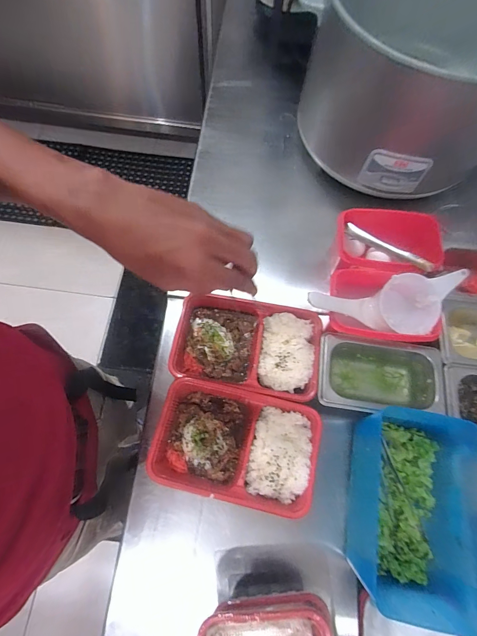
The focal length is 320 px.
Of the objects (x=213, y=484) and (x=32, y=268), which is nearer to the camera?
(x=213, y=484)

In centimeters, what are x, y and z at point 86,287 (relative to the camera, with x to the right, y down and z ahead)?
(-66.1, -13.3, 138.5)

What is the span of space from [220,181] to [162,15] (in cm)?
90.6

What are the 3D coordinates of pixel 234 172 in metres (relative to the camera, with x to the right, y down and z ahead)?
(-0.009, -0.299, 0.665)

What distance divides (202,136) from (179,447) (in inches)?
24.10

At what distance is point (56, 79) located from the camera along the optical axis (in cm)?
138.1

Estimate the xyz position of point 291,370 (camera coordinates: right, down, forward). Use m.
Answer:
(0.078, 0.078, 0.469)

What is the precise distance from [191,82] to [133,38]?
246mm

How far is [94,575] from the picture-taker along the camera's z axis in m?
1.04

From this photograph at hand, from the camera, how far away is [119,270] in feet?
4.56

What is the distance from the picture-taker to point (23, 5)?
1.13 m

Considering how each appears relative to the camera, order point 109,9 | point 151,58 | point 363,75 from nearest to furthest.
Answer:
point 363,75 < point 109,9 < point 151,58

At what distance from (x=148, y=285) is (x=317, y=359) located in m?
1.06

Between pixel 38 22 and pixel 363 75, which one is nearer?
pixel 363 75

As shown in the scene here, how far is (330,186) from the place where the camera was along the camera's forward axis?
2.137 ft

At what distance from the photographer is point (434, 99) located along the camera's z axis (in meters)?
0.56

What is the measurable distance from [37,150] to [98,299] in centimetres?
120.3

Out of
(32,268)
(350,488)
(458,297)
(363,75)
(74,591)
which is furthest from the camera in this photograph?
(32,268)

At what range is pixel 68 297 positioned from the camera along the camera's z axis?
4.514 feet

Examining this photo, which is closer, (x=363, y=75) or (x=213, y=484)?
(x=213, y=484)

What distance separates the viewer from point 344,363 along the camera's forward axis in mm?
505

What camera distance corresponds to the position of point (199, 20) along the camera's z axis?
110.7 centimetres

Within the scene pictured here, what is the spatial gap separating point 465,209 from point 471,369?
1.139 ft
